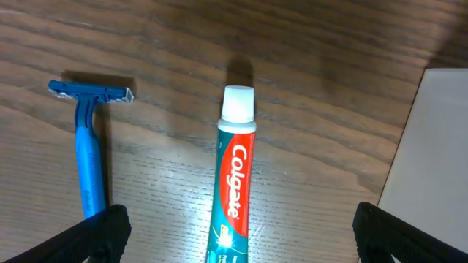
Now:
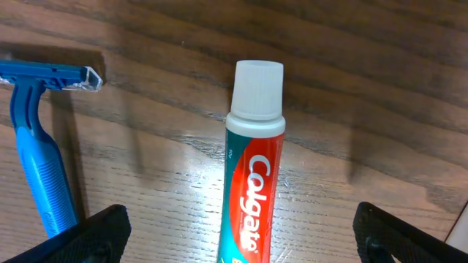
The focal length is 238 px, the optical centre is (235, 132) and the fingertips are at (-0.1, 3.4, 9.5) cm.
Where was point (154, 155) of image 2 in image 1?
[165, 151]
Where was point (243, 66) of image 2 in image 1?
[229, 89]
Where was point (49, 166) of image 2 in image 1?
[94, 155]
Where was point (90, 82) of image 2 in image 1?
[127, 97]
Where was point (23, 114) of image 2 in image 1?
[83, 118]
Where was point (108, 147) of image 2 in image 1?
[132, 145]
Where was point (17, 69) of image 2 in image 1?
[80, 88]
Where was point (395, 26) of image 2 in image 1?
[325, 66]
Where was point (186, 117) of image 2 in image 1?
[190, 123]
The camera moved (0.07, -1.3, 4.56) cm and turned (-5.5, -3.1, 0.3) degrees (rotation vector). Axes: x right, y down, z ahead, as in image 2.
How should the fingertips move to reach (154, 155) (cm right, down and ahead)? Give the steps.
Match in image 1: (165, 151)
Lens distortion: small
With the camera's turn undone = (165, 151) rotated by (5.5, 3.1, -0.3) degrees = (179, 128)
Disparity in y = 128 - 155 = -27 px
Pixels from centre = 128 - 132 = -4 px
Depth = (focal length * move down - pixels from centre * move ahead) / disparity = (238 * (-1.3) - (-4) * 4.56) / (-27) = (-309.4 - (-18.24)) / (-27) = -291.16 / (-27) = 10.8 cm
Right of the camera = (x - centre x) * depth / focal length = (154 - 235) * 10.8 / 238 = -3.7 cm
Down from the camera = (y - centre y) * depth / focal length = (155 - 132) * 10.8 / 238 = 1.0 cm
From the fingertips = (right, down, depth) - fingertips = (-3.7, 1.0, 10.8) - (-0.1, 3.4, 9.5) = (-3.6, -2.4, 1.3) cm
Would the fingertips close on that exact spot? no
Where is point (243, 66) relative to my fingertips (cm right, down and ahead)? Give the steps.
Match in image 1: (229, 89)
Lens distortion: small
With the camera's turn undone = (229, 89) rotated by (5.5, 3.1, -0.3) degrees = (242, 65)
Disparity in x = 242 - 243 = -1 px, too small to triangulate
Estimated depth ≈ 7.8 cm
Right of the camera = (x - centre x) * depth / focal length = (243 - 235) * 7.8 / 238 = 0.3 cm
Down from the camera = (y - centre y) * depth / focal length = (66 - 132) * 7.8 / 238 = -2.2 cm
From the fingertips = (right, down, depth) - fingertips = (0.3, -2.2, 7.8) - (-0.1, 3.4, 9.5) = (0.4, -5.6, -1.7) cm
Would the fingertips close on that exact spot? no
